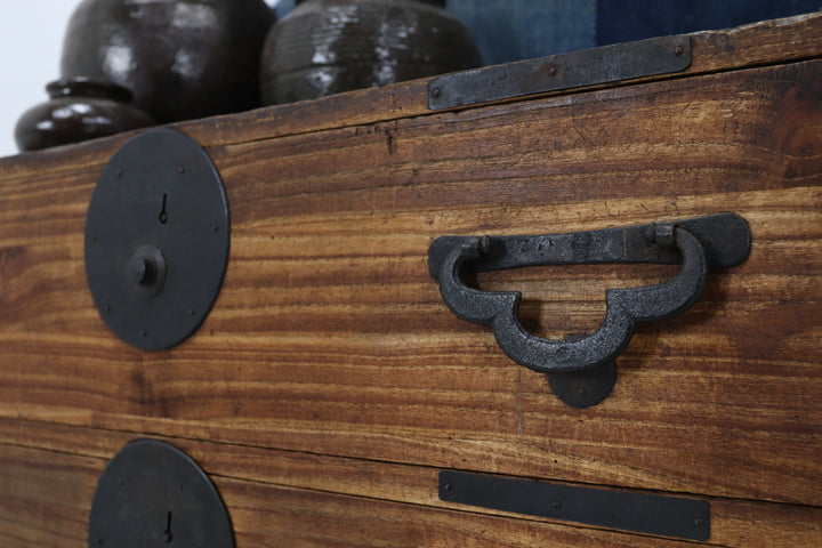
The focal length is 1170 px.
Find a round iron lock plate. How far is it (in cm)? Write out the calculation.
Pixel: (156, 240)
Opposite edges: (147, 349), (163, 128)
Apparent span = sqrt((163 - 147)**2 + (349 - 128)**2) = 222 px
True span ~ 12.9 cm
Distance = focal length * true span / apparent span = 1170 * 12.9 / 222 = 68.0 cm
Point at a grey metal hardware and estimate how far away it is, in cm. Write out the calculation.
Pixel: (620, 303)
Opposite edges: (453, 312), (743, 259)
Apparent span = sqrt((743 - 453)**2 + (312 - 259)**2) = 295 px
True span ~ 13.3 cm
Distance = focal length * true span / apparent span = 1170 * 13.3 / 295 = 52.7 cm
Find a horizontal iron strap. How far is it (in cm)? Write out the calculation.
Pixel: (581, 505)
Opposite edges: (440, 484), (709, 523)
Apparent span = sqrt((709 - 440)**2 + (523 - 484)**2) = 272 px
True span ~ 12.7 cm
Distance = focal length * true span / apparent span = 1170 * 12.7 / 272 = 54.6 cm
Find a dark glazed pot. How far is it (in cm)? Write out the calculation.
Pixel: (78, 114)
Opposite edges: (15, 128), (144, 112)
Apparent span = sqrt((144 - 15)**2 + (128 - 112)**2) = 130 px
True span ~ 8.5 cm
Distance = focal length * true span / apparent span = 1170 * 8.5 / 130 = 76.5 cm
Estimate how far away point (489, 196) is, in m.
0.569
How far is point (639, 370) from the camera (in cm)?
53.4
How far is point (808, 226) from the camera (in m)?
0.502
